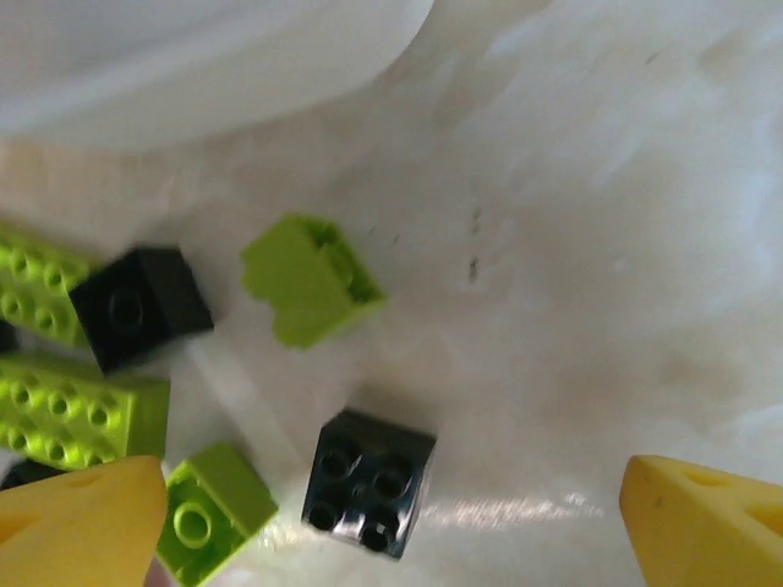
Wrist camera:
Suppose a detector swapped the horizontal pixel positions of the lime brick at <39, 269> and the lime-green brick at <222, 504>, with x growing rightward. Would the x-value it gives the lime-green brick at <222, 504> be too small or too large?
too small

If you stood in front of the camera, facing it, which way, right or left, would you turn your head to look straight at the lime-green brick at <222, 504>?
right

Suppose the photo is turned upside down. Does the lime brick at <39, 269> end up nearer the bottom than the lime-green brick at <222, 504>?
yes

